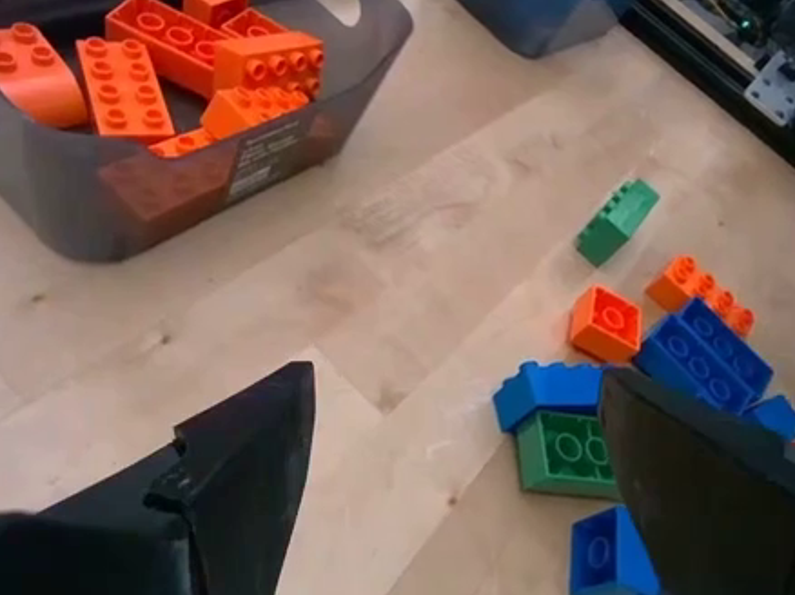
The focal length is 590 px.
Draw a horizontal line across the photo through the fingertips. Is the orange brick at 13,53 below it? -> no
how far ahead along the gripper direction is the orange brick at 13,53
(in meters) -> approximately 0.187 m
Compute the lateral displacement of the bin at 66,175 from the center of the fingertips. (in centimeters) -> left by 12.6 cm
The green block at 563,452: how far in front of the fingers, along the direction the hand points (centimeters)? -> approximately 13.5 cm
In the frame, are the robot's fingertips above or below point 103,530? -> above
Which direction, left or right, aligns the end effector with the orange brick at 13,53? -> left
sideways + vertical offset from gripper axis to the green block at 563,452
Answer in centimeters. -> right by 6.3 cm; down by 10.6 cm
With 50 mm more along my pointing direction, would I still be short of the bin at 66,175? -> yes
